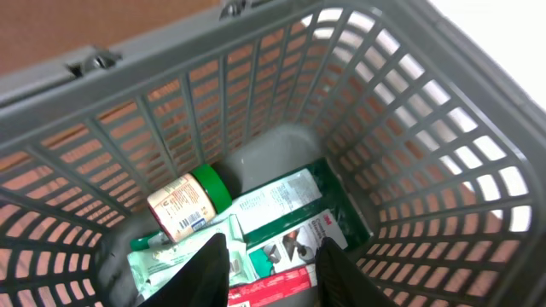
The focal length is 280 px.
To reach the horizontal middle of the picture, the pale mint packet must slide right.
Relative to the grey basket at pixel column 257, row 92, the pale mint packet is on the left in the image.
The gripper backs away from the green-lidded jar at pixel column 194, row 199 by moving to the right.
Vertical direction in the photo, the pale mint packet to the green-lidded jar: up.
